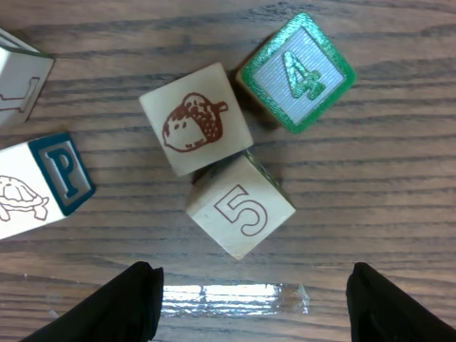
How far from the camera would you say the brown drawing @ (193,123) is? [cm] about 10.4 centimetres
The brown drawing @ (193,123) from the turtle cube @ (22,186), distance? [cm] about 6.4 centimetres
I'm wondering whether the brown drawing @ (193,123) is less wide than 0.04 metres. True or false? true
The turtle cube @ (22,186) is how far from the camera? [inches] about 4.2 inches
